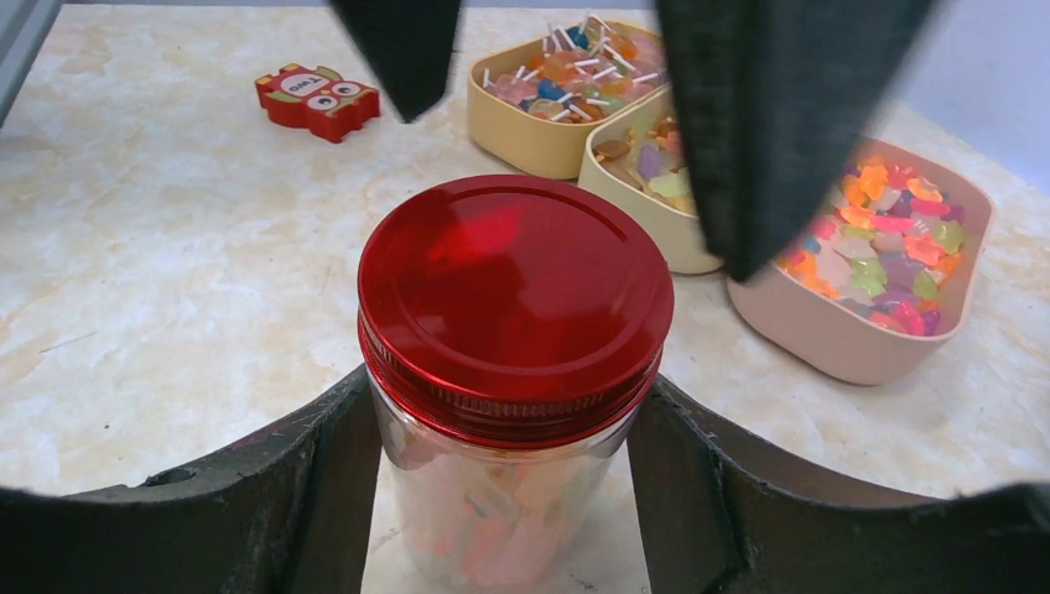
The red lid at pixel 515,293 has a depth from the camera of 10.0 centimeters.
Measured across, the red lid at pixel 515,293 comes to 5.7 centimeters.
